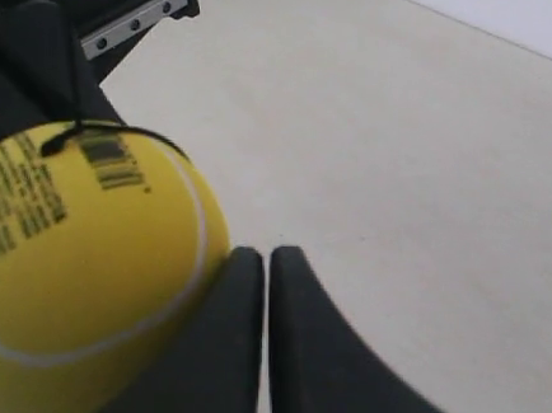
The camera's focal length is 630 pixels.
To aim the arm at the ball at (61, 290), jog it 3 centimetres left and 2 centimetres up.
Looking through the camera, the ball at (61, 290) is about 10 centimetres away.
